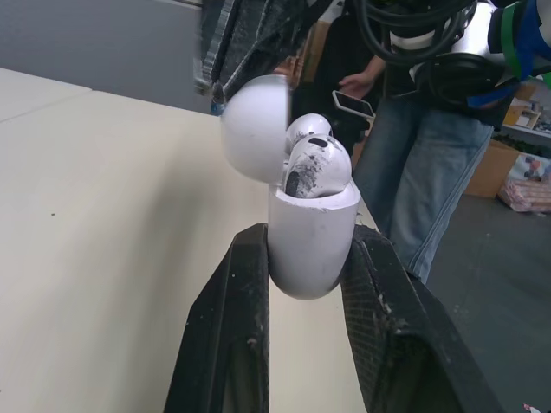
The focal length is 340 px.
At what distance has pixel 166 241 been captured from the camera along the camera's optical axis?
238 millimetres

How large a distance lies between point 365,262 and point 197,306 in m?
0.034

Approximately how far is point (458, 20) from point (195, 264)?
0.237 metres

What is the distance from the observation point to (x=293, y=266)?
0.076 meters

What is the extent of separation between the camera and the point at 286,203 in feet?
0.233

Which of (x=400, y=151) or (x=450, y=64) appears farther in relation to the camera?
(x=400, y=151)

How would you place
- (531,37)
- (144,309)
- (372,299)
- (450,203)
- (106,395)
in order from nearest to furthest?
(372,299)
(106,395)
(144,309)
(531,37)
(450,203)

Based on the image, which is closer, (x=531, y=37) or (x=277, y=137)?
(x=277, y=137)

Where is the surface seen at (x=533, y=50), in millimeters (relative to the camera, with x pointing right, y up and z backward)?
(197, 119, -254)

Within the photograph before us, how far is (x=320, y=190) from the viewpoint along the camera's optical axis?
72mm

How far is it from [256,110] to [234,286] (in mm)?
37

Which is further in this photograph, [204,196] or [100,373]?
[204,196]

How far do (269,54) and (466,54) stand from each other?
0.258 meters

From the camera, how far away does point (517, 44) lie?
0.851 feet

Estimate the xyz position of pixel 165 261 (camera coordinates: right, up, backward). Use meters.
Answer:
(-0.071, -0.036, -0.219)

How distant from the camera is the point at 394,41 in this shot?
0.769 ft

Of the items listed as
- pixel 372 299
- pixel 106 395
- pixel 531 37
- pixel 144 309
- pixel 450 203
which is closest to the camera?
pixel 372 299

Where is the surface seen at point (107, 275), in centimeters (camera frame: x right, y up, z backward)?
(-9.7, -4.0, -19.6)

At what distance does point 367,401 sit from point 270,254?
37 millimetres

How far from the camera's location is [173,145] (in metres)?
0.399

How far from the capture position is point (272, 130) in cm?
7.4

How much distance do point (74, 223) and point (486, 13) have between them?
1.155 ft

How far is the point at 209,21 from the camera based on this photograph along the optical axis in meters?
0.078
